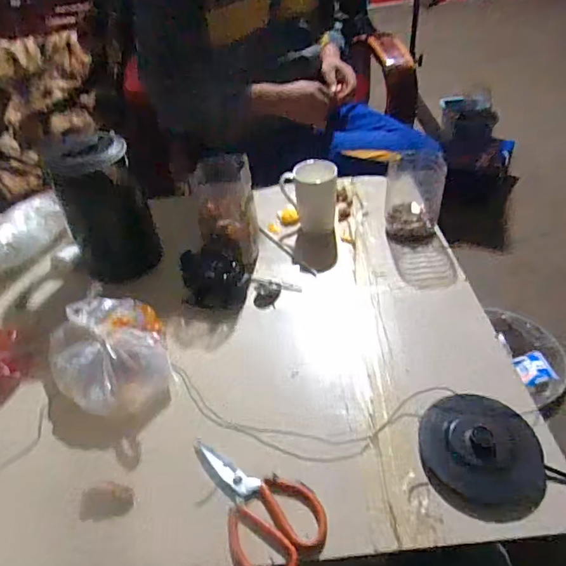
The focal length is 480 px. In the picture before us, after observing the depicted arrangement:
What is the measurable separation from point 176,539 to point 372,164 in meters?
0.87

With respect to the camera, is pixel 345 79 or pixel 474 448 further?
pixel 345 79

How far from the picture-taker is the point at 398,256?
0.85 m

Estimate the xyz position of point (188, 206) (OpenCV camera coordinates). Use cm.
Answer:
(-17.5, -14.2, 89.4)

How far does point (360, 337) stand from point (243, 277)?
222 millimetres

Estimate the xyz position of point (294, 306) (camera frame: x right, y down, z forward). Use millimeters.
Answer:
(20, 39, 807)

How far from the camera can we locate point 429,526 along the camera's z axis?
1.754ft

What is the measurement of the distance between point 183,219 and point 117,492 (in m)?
0.49

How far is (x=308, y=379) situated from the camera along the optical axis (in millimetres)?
694

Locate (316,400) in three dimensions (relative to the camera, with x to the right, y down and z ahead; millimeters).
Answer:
(47, 163, 668)

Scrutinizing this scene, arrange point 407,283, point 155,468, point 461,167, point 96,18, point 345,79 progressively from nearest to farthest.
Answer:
point 155,468 < point 407,283 < point 345,79 < point 96,18 < point 461,167

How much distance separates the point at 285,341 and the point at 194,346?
0.14 m

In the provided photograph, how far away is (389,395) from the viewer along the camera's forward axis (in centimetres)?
65.5

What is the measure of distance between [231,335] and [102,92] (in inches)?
40.76

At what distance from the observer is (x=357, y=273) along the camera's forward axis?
2.746 feet

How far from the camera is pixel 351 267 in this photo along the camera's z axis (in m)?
0.85

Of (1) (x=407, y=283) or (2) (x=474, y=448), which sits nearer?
(2) (x=474, y=448)

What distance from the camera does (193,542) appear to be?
1.827ft

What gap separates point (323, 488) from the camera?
0.58 metres

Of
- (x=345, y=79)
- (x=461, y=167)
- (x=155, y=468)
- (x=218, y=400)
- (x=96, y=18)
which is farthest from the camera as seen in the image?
(x=461, y=167)

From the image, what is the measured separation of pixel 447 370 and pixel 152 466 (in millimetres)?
454

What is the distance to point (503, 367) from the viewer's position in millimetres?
706

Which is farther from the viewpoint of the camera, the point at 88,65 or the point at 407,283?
the point at 88,65
